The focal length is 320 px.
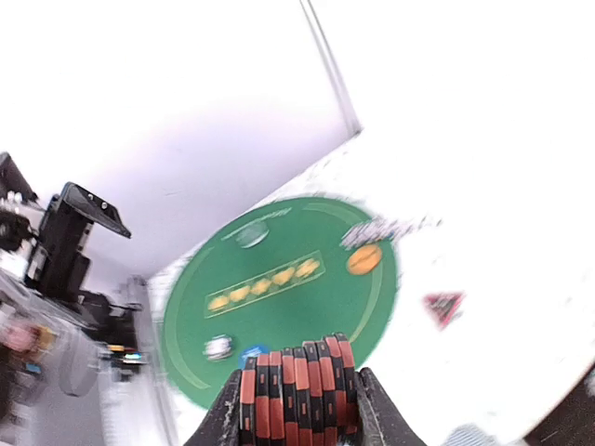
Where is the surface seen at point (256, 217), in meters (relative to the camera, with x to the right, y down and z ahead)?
(-0.099, -0.007, 0.727)

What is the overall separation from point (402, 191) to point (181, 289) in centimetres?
50.4

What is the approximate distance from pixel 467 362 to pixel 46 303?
463mm

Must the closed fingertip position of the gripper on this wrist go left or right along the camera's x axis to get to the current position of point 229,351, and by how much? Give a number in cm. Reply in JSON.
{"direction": "left", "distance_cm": 11.3}

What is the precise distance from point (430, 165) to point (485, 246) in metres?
0.239

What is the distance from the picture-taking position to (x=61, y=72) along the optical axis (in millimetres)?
488

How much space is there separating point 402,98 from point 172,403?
0.749 metres

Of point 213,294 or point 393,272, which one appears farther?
point 213,294

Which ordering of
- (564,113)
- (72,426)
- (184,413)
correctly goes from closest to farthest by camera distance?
(564,113) < (184,413) < (72,426)

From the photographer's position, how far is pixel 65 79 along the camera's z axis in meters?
0.498

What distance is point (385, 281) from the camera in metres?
0.464

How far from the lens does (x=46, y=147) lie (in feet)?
1.759

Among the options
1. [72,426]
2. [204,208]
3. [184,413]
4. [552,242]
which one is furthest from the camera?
[204,208]

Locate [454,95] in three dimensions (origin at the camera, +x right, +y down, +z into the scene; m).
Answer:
(0.284, -0.230, 0.503)

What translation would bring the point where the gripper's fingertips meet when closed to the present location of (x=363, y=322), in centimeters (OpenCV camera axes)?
(8.9, 9.2, 33.6)

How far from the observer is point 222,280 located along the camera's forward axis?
0.617 meters

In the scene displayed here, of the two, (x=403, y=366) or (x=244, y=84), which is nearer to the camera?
(x=403, y=366)

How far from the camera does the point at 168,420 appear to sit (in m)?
0.420

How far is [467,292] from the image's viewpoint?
39.1 cm

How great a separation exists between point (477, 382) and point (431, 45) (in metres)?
0.528

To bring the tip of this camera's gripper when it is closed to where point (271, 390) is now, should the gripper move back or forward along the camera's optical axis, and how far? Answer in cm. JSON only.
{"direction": "back", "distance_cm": 1.7}

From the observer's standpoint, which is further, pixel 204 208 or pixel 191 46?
pixel 204 208

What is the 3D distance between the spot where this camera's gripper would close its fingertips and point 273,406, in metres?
0.024

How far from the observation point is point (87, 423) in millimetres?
457

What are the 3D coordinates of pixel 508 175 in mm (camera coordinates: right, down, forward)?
(389, -85, 499)

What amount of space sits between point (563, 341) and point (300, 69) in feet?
2.534

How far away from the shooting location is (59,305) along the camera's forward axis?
0.235 m
